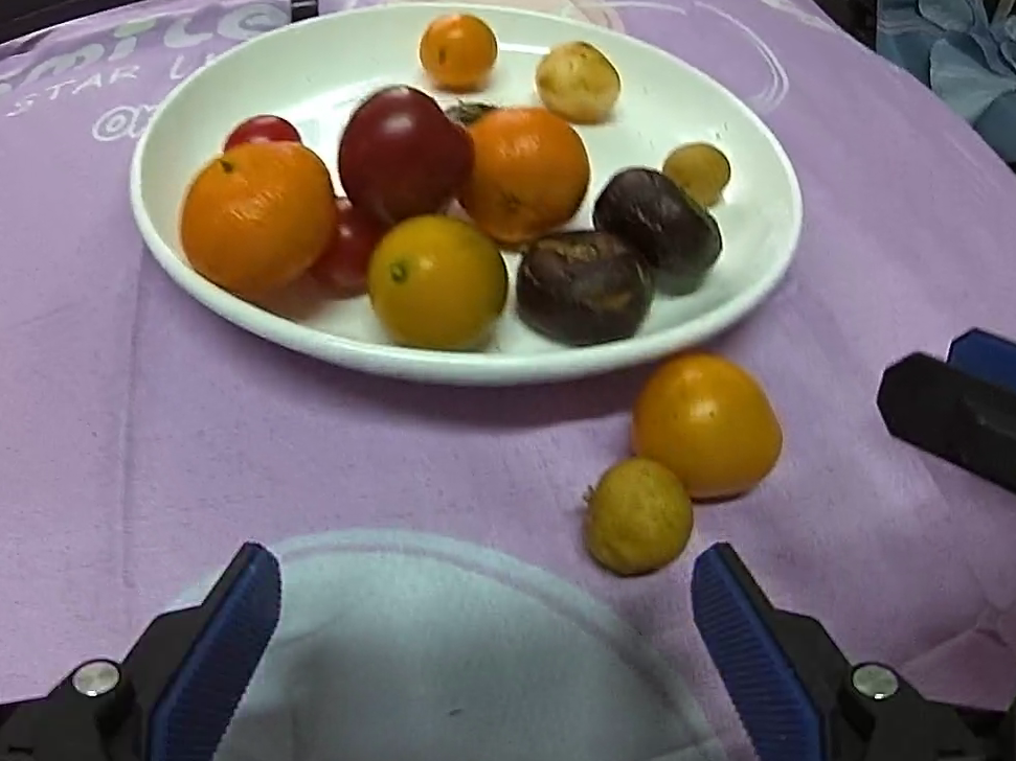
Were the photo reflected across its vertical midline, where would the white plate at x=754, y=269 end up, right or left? left
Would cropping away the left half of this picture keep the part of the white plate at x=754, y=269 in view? yes
